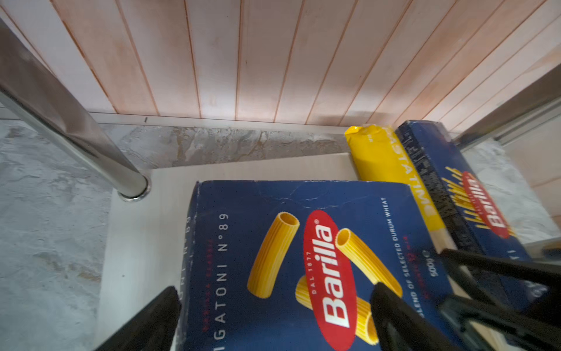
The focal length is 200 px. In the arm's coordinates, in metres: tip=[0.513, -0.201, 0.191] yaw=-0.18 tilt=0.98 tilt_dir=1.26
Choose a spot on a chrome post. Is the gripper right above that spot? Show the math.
Chrome post: pixel (76, 130)
Going straight down, the gripper lands at: (261, 294)
Error right in the image ≈ -0.126 m
Error up in the image ≈ 0.087 m
Image right, in the arm's axes = (cos(yaw), sin(yaw)) = (cos(-0.18), sin(-0.18)) = (0.984, -0.179)
Image up, in the arm's axes = (-sin(yaw), cos(yaw)) = (0.179, 0.984)
Move = error right · image right + error up · image up = -0.126 · (0.984, -0.179) + 0.087 · (0.179, 0.984) = (-0.108, 0.108) m
New position = tip + move = (0.513, -0.201) + (-0.108, 0.108) = (0.405, -0.093) m
Distance to move = √((-0.108)² + 0.108²) = 0.153 m
Lined up (within 0.02 m)? 0.153 ≥ 0.02, so no
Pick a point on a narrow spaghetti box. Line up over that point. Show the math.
Narrow spaghetti box: pixel (473, 206)
Going straight down, the gripper lands at: (261, 294)
Error right in the image ≈ 0.268 m
Error up in the image ≈ 0.087 m
Image right, in the arm's axes = (cos(yaw), sin(yaw)) = (cos(-0.18), sin(-0.18)) = (0.984, -0.179)
Image up, in the arm's axes = (-sin(yaw), cos(yaw)) = (0.179, 0.984)
Move = error right · image right + error up · image up = 0.268 · (0.984, -0.179) + 0.087 · (0.179, 0.984) = (0.279, 0.038) m
New position = tip + move = (0.513, -0.201) + (0.279, 0.038) = (0.792, -0.163) m
Distance to move = √(0.279² + 0.038²) = 0.282 m
Already lined up (within 0.02 m)? 0.282 ≥ 0.02, so no
